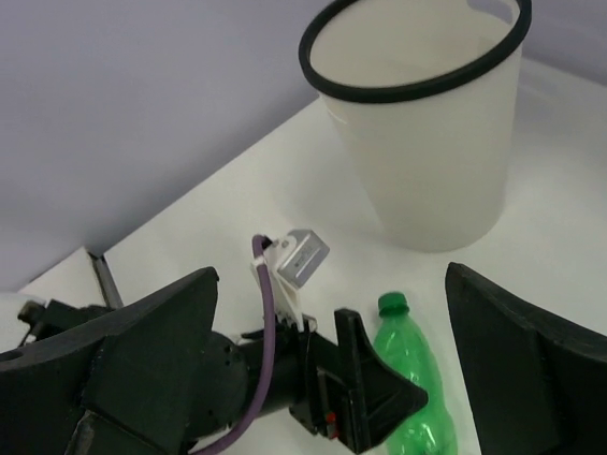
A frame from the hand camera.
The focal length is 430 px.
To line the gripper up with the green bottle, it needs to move 0.066 metres to the right.
